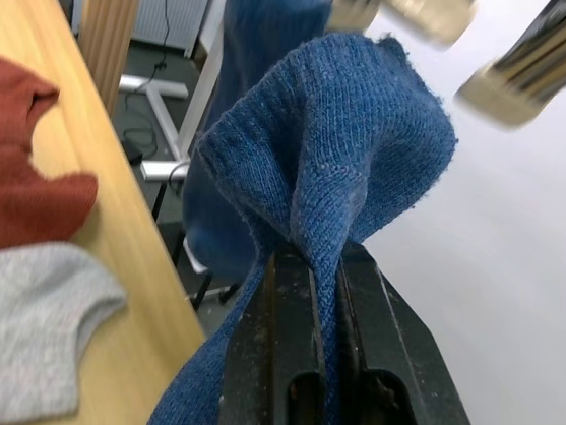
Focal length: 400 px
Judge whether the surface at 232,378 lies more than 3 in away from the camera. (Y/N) N.
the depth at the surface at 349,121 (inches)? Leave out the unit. 3.4
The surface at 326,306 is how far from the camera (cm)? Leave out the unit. 7.3
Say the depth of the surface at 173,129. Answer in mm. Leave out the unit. 1281
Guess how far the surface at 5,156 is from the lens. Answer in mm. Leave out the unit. 239
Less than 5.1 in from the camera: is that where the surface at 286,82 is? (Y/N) Y.
